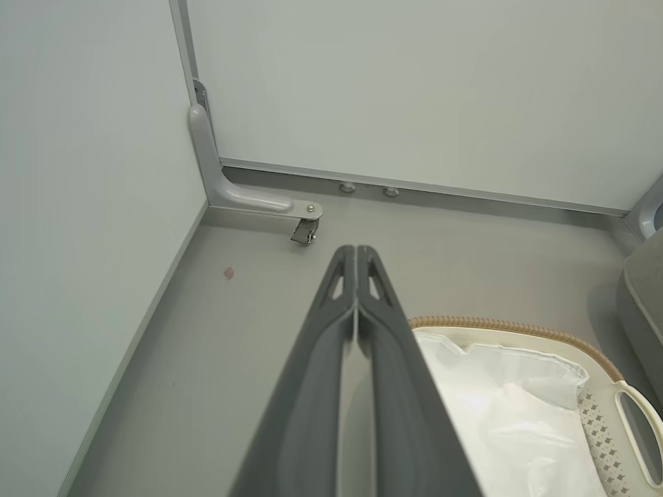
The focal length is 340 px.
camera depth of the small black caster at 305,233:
63cm
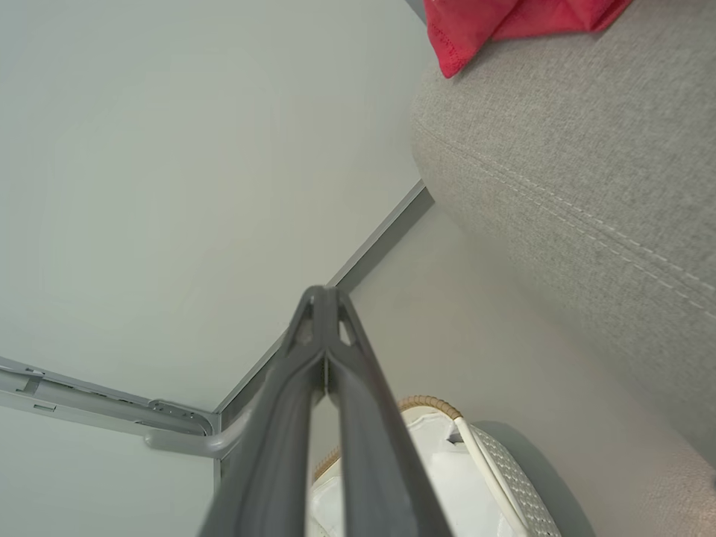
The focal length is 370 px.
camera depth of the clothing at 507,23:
24cm
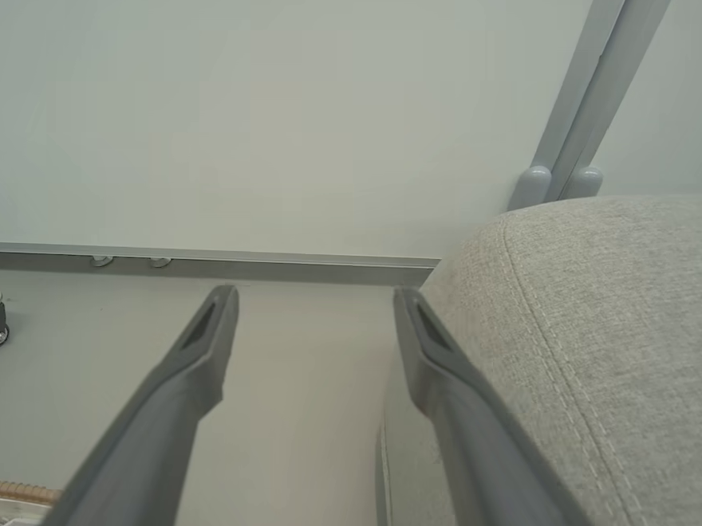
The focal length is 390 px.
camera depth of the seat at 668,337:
17cm
